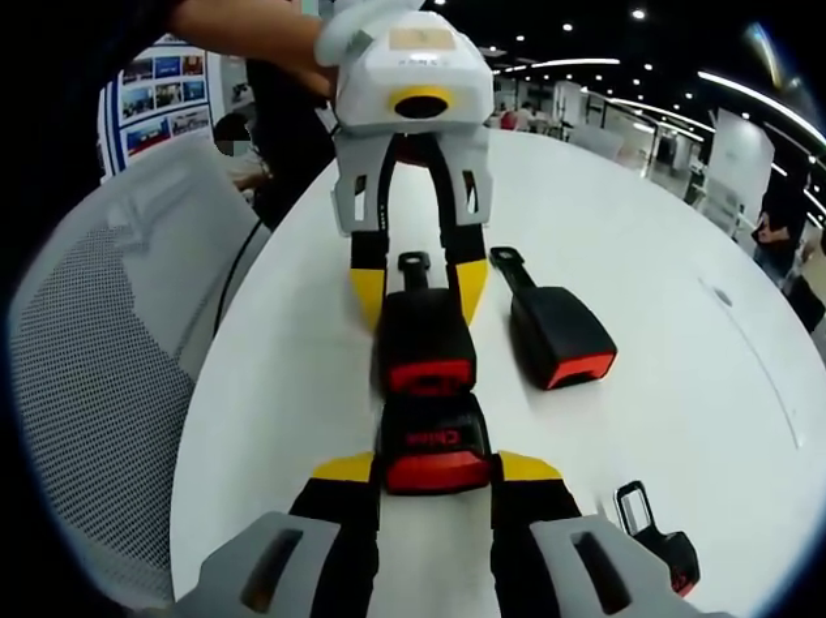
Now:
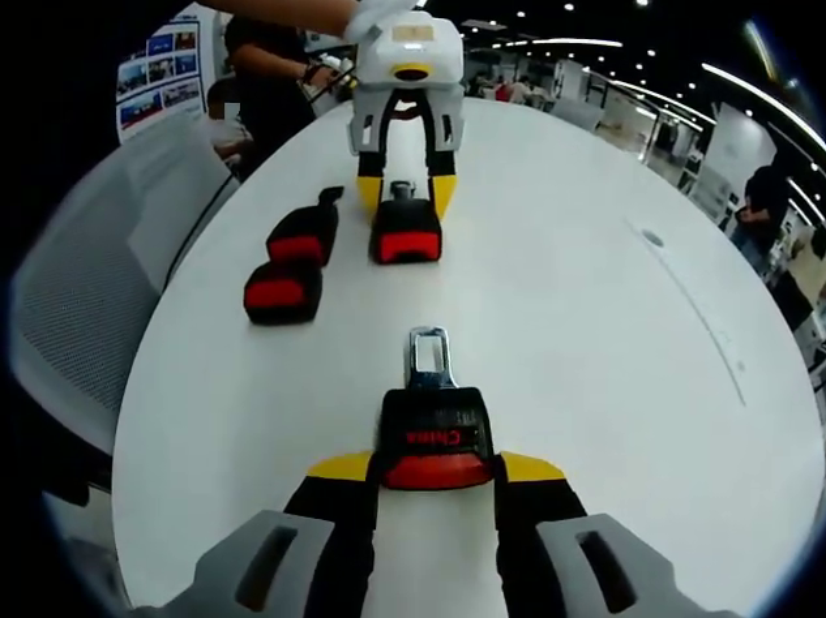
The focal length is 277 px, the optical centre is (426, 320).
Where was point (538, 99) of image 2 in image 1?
[542, 125]
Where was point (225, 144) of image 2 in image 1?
[239, 177]
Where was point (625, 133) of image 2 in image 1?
[626, 151]
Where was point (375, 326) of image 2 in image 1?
hidden
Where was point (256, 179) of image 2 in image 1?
[293, 226]
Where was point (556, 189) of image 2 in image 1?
[638, 248]
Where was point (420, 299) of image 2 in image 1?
[594, 428]
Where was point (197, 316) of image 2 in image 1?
[265, 461]
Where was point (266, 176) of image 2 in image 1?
[307, 224]
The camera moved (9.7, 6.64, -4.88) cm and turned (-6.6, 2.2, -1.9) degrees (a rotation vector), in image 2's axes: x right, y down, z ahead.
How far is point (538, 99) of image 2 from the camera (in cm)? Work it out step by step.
In image 1: (542, 125)
Lens distortion: too large to triangulate
Estimated depth ≈ 346.0 cm
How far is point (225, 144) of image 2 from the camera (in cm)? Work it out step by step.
In image 1: (239, 177)
Lens distortion: too large to triangulate
Estimated depth ≈ 104.3 cm
